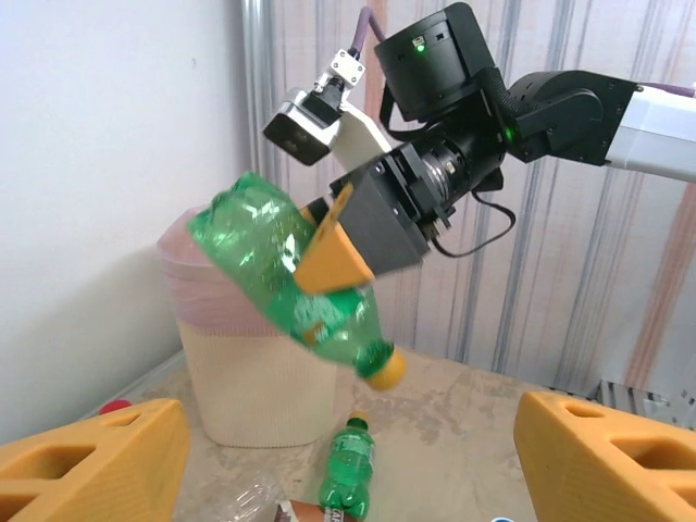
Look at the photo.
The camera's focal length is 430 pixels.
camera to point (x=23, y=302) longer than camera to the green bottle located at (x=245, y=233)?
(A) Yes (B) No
A
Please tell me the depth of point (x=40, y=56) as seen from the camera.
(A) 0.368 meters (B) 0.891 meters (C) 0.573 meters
C
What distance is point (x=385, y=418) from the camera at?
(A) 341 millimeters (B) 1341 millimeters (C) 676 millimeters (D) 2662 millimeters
C
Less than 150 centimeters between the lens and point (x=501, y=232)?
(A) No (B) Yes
B
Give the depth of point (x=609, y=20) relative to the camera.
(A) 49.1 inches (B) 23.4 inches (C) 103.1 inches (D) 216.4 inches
B
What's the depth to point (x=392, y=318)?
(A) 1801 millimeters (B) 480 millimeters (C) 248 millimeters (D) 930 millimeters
D
